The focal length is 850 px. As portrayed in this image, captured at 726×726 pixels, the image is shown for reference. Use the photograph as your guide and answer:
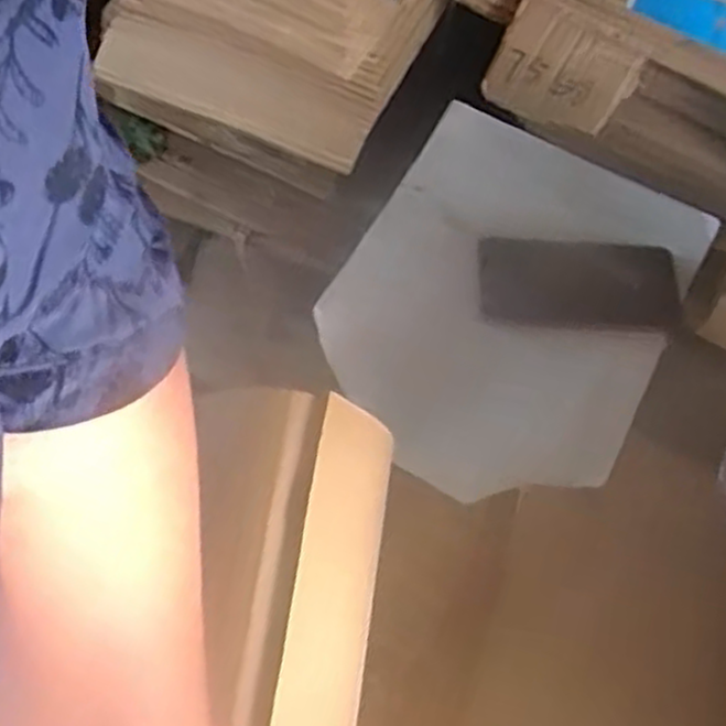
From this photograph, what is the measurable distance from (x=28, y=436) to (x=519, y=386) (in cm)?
42.3

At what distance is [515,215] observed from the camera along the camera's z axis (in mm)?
704

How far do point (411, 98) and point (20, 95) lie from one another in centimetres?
58.8

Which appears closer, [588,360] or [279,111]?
[588,360]

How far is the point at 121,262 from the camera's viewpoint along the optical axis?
0.928 feet

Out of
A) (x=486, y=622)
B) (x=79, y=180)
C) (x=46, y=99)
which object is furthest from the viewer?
(x=486, y=622)

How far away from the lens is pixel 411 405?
2.126 feet

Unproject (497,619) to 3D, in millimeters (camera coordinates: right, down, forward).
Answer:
(93, 175, 593)

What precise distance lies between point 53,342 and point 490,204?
49.6 cm

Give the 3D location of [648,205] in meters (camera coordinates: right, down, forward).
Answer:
(0.238, -0.131, 0.686)

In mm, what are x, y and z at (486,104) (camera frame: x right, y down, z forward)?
(109, -229, 730)

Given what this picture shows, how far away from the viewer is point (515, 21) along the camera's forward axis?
711 mm

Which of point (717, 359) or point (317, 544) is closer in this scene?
point (317, 544)

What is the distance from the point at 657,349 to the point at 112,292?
18.29 inches

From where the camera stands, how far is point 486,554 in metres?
0.61

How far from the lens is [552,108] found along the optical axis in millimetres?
701

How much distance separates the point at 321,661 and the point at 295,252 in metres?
0.52

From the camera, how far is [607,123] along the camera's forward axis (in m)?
0.69

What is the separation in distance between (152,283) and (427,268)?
16.56 inches

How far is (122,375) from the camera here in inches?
11.81

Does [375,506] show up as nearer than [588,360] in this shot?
Yes

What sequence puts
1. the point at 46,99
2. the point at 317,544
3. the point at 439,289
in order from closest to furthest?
1. the point at 46,99
2. the point at 317,544
3. the point at 439,289

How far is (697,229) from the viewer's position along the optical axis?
671 mm
